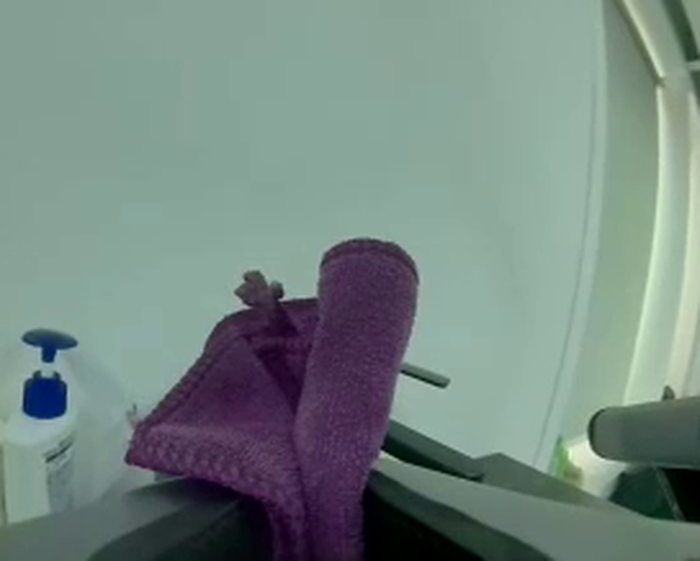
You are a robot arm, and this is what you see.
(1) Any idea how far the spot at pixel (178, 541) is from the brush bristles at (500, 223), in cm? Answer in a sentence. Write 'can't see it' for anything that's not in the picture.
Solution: can't see it
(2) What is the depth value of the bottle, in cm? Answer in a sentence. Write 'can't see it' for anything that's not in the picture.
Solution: I'd estimate 20.2 centimetres.
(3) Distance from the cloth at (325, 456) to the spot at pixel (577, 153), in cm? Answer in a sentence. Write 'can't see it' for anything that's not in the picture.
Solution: The distance is about 90.7 centimetres.
